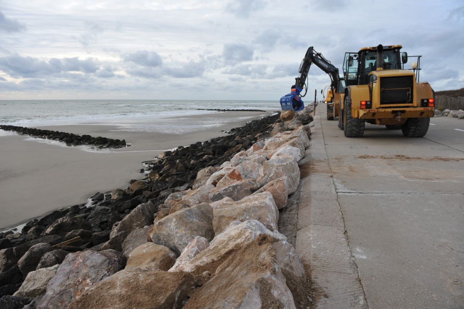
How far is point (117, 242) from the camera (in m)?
4.09
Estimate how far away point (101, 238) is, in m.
4.84
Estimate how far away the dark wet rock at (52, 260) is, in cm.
369.9
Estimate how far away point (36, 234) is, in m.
5.46
